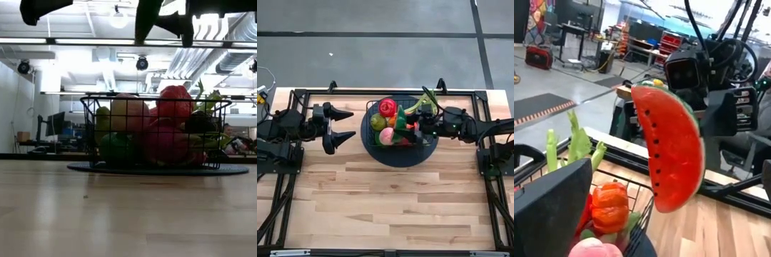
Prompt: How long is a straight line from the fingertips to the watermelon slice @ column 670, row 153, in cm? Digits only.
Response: 14.9

